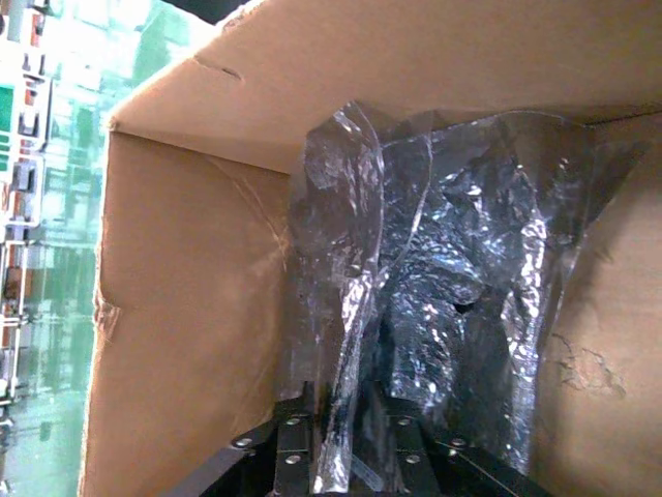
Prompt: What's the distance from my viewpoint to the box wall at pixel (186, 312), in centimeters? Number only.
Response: 25.3

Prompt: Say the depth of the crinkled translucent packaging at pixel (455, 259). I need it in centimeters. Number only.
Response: 18.7

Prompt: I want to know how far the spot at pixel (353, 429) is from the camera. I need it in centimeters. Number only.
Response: 15.8

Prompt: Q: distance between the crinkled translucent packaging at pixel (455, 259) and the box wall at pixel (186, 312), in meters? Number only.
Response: 0.165

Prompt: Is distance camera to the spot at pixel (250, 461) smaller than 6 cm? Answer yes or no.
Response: No

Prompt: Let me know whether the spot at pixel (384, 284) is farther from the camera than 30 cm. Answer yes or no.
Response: No

